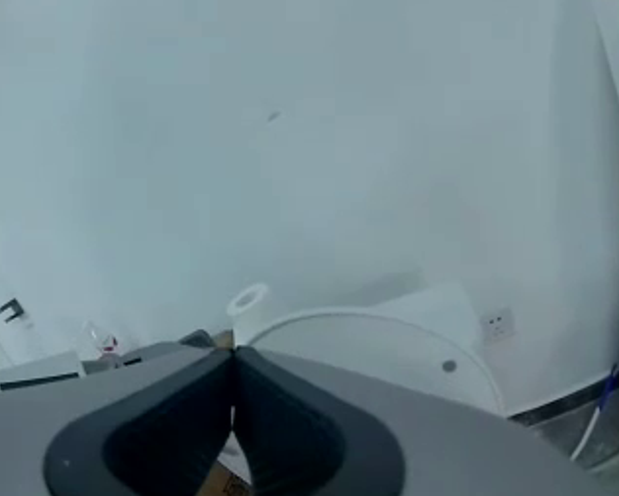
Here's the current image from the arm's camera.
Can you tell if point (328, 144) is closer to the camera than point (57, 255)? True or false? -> True
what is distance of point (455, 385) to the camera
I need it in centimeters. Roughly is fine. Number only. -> 32
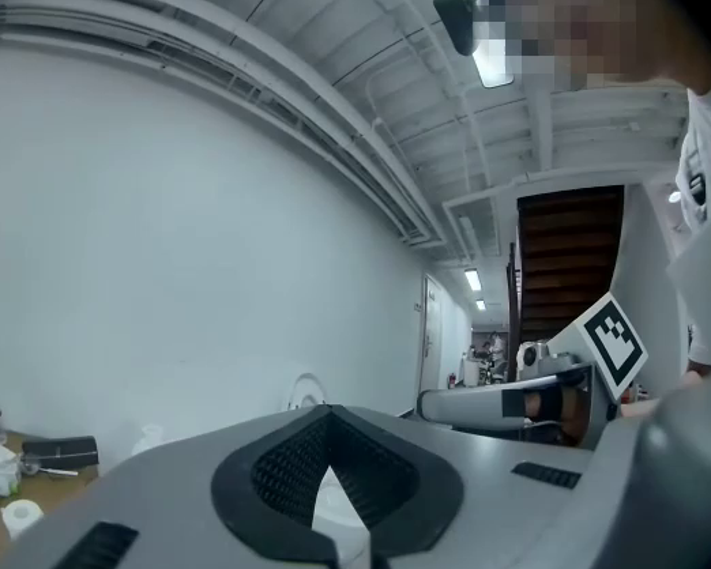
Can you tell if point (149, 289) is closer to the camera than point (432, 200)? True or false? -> True
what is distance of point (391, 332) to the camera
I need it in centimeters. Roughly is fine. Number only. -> 224
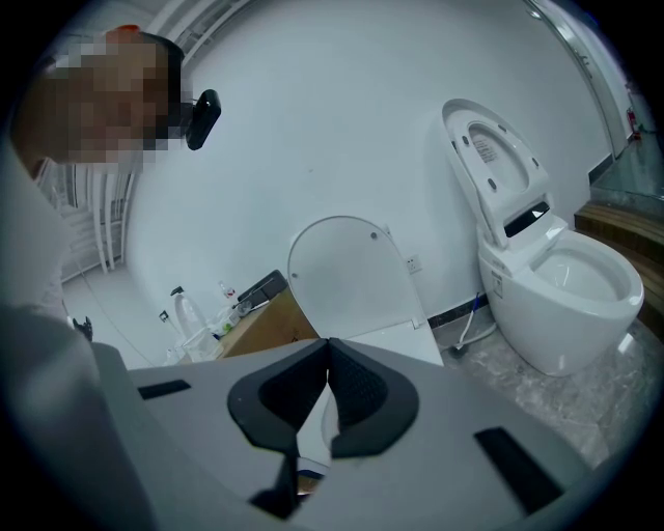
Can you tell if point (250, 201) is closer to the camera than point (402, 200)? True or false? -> False
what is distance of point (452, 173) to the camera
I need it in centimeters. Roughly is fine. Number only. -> 54
